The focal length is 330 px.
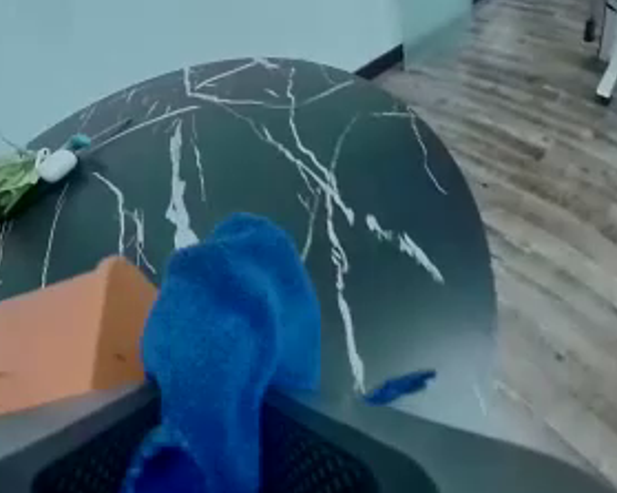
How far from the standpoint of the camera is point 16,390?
0.10 meters

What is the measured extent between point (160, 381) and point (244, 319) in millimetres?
32

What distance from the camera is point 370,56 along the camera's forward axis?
162.1 centimetres

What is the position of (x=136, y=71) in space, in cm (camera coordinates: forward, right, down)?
(94.4, -56.5, -60.8)

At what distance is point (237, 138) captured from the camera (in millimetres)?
317

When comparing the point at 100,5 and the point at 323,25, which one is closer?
the point at 100,5

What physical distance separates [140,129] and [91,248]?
0.22 meters

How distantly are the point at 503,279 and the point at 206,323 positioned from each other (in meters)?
1.10

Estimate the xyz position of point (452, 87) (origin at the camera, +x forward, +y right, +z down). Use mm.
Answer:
(1648, 778, -802)

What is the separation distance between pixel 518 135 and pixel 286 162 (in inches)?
57.93

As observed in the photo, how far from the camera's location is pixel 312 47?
4.493 ft

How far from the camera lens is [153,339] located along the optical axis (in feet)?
0.30

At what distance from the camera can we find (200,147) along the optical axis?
0.32m

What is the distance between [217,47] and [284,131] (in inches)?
41.45

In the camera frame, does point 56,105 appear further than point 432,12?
No

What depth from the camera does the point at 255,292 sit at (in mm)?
101

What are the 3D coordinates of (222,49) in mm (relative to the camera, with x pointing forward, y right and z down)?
(1110, -295, -749)

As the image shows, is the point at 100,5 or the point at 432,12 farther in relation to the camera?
the point at 432,12

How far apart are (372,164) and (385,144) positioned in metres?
0.03

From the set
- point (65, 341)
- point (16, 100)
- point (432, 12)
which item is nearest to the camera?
point (65, 341)

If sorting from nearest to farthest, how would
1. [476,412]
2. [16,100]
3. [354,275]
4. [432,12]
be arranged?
1. [476,412]
2. [354,275]
3. [16,100]
4. [432,12]

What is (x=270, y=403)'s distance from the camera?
96 mm

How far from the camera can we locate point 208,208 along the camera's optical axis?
0.843 ft
